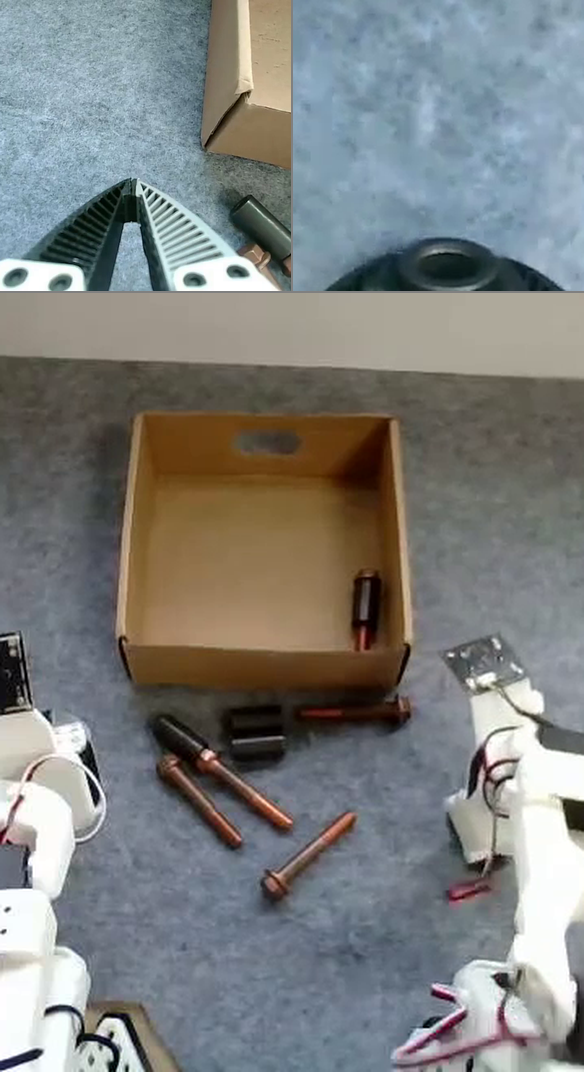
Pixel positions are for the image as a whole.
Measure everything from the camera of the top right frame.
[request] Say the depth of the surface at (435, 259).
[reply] around 116 mm
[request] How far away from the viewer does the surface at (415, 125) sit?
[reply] around 114 mm
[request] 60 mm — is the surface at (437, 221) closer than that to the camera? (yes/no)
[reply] no
